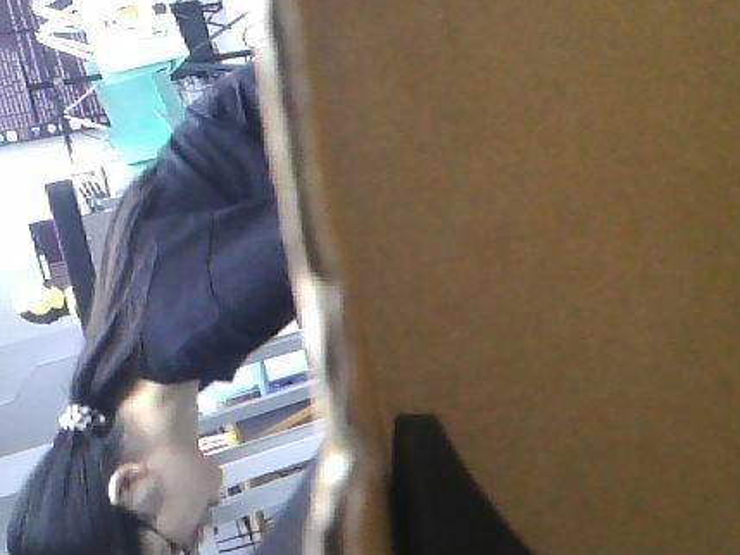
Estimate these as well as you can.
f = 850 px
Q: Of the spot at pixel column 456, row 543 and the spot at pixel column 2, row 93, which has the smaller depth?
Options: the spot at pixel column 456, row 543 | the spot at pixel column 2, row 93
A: the spot at pixel column 456, row 543
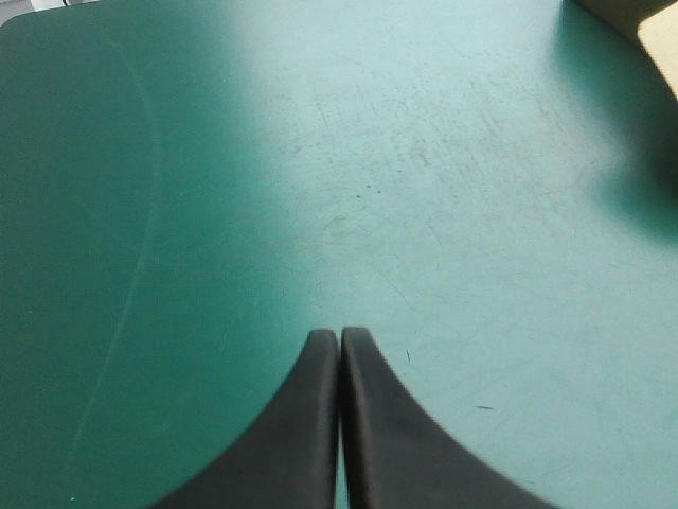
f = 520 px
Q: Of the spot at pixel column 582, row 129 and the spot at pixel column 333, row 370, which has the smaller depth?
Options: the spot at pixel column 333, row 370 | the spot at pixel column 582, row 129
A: the spot at pixel column 333, row 370
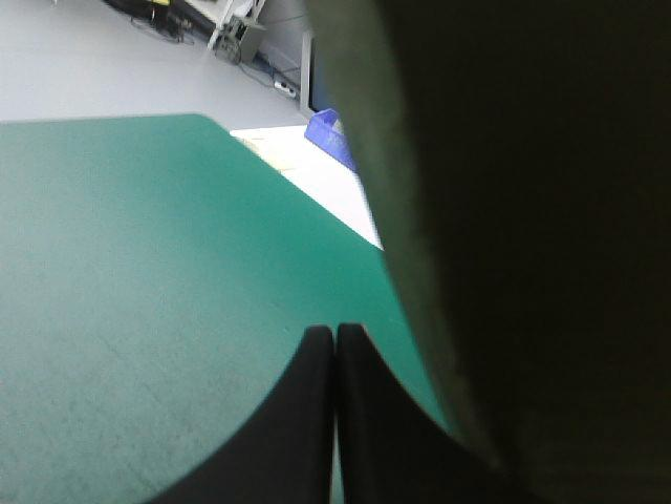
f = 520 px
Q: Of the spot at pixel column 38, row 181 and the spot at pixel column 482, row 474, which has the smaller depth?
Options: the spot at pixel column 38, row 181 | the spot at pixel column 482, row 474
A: the spot at pixel column 482, row 474
